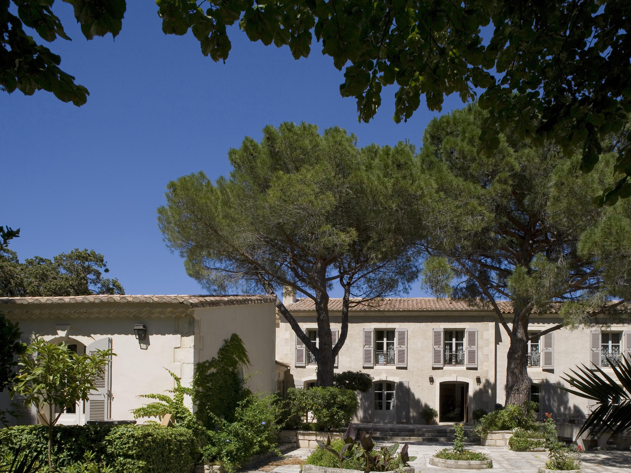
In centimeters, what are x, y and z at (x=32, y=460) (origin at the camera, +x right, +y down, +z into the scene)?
(-159, 126, 336)

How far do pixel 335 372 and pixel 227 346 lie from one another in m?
12.6

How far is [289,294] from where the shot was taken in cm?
1683

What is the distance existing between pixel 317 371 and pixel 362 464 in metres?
7.25

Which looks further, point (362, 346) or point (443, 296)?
point (362, 346)

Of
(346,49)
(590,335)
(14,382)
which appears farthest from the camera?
(590,335)

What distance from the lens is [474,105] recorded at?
53.3 ft

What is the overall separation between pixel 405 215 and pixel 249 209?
3.91 m

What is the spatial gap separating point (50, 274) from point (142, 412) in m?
19.3

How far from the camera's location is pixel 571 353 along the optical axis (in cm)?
2213

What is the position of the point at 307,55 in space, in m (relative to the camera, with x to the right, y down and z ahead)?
(-0.05, -1.28, 4.19)

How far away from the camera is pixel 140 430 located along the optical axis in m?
7.59

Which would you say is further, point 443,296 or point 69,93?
point 443,296

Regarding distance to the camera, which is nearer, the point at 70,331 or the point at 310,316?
the point at 70,331

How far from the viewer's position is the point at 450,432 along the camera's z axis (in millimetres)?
19411

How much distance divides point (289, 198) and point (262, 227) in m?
1.22

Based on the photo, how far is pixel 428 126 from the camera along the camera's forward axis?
1653cm

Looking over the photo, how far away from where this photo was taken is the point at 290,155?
49.2 feet

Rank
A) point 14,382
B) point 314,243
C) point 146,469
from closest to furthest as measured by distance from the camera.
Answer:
point 14,382 → point 146,469 → point 314,243

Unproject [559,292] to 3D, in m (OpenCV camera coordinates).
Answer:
(6.07, 1.38, 14.62)

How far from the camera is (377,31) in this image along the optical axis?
4.19m

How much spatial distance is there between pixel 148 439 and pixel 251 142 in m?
9.35

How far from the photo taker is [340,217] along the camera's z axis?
1491 centimetres
